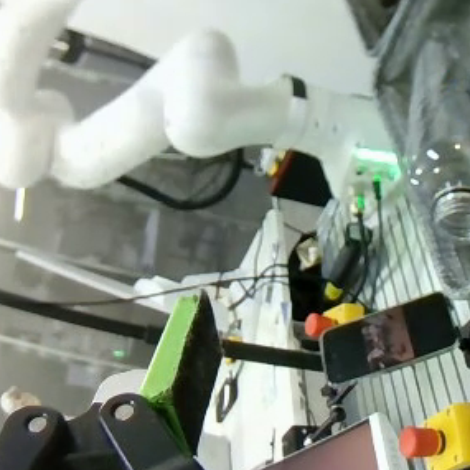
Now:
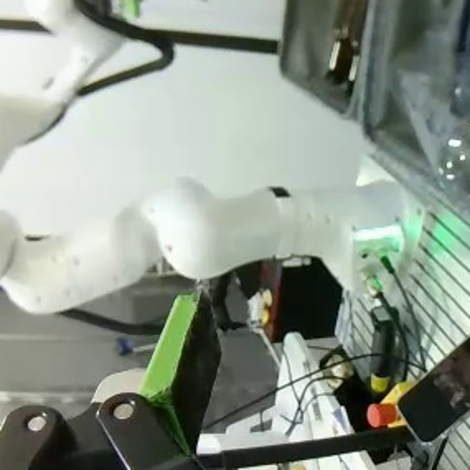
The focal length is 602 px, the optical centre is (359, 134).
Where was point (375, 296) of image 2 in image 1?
[354, 213]
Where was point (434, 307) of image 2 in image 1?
[404, 247]
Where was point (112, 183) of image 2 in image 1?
[161, 7]
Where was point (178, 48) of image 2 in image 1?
out of view
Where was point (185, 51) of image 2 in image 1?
out of view
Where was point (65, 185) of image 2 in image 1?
out of view
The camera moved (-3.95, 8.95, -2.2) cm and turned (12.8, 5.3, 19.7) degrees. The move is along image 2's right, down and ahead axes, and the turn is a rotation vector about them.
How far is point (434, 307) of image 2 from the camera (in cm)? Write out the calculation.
Same point in image 1: (404, 247)
Lens distortion: too large to triangulate
Estimated depth ≈ 88.9 cm
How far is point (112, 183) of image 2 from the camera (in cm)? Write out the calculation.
Same point in image 1: (161, 7)
Lens distortion: too large to triangulate
Estimated depth ≈ 160.7 cm
